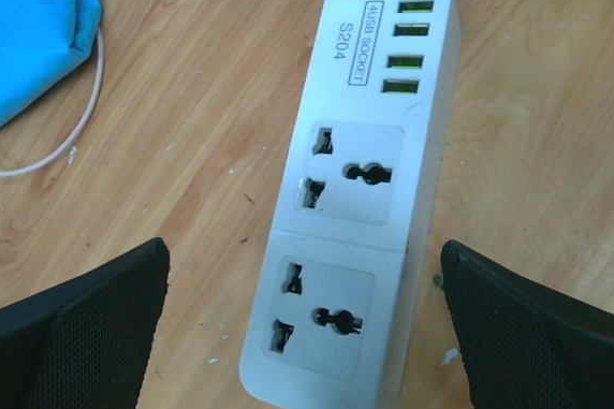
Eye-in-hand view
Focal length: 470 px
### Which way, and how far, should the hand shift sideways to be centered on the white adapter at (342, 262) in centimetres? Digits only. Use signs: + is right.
1.3

